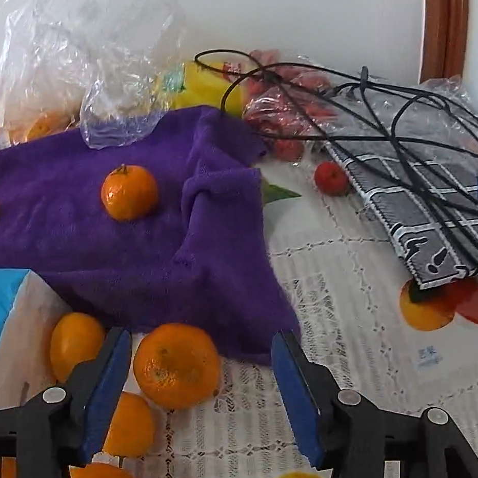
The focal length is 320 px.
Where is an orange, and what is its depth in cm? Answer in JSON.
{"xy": [176, 367], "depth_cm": 13.6}
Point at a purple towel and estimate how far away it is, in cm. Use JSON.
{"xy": [193, 263], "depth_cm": 16.1}
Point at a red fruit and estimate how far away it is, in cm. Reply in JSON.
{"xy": [330, 177], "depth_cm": 22.8}
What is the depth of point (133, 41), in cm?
21.5
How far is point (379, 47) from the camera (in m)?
0.357
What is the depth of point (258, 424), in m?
0.140
